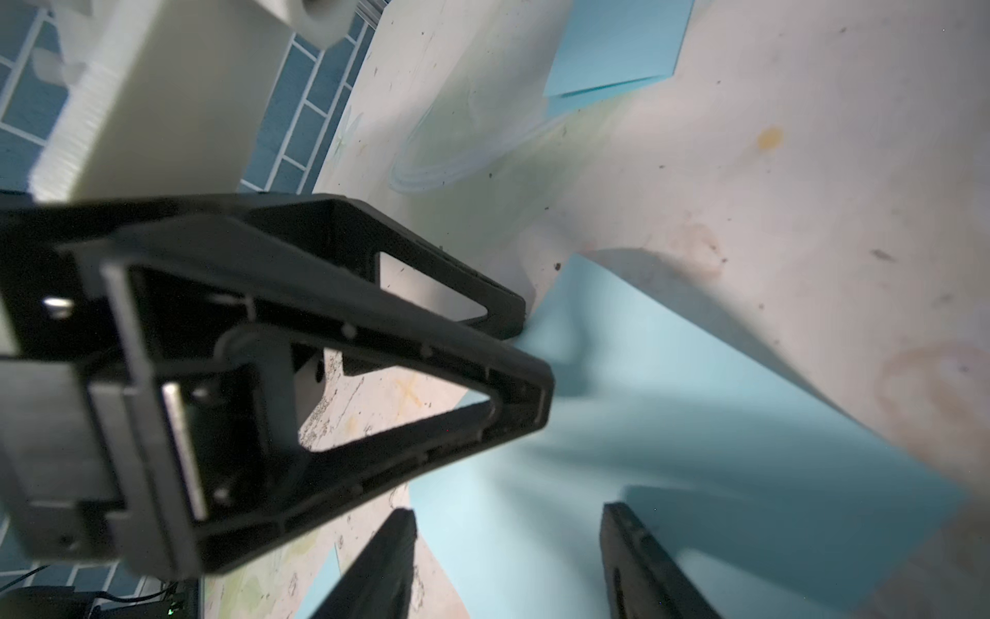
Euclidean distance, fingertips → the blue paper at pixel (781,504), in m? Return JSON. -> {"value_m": 0.065}
